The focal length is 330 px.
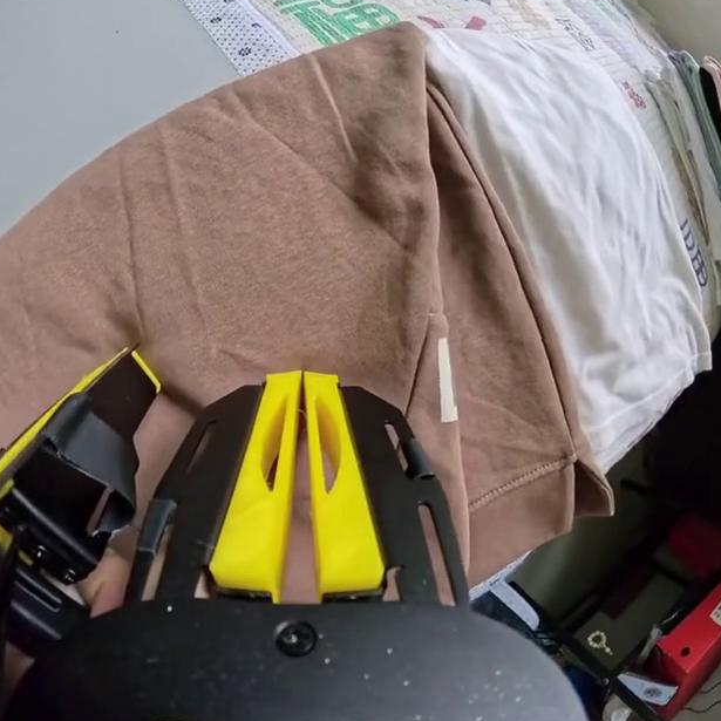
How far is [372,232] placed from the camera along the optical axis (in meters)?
0.23

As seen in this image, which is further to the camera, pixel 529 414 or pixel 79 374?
pixel 529 414

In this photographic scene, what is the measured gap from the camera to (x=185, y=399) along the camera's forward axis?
7.40 inches

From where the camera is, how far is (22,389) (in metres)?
0.16

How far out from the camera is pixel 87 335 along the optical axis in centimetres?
17.5

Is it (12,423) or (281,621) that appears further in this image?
(12,423)

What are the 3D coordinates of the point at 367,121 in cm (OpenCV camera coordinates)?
(1.3, -17.9, 21.2)

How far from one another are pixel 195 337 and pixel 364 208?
0.15 m

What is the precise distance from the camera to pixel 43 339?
16.5cm

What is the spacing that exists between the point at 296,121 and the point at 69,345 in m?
0.23

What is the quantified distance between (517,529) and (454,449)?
10.2 cm

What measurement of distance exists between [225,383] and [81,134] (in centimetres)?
26.9

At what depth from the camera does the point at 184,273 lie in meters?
0.19

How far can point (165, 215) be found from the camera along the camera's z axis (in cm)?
18.7

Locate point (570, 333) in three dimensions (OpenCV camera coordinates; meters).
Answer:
(0.197, -0.028, 0.276)

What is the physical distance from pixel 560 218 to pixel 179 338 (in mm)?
329

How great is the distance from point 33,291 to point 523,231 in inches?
15.88

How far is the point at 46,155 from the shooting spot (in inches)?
6.69

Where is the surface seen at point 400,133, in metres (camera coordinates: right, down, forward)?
(0.036, -0.168, 0.213)

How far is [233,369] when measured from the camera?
0.652 feet
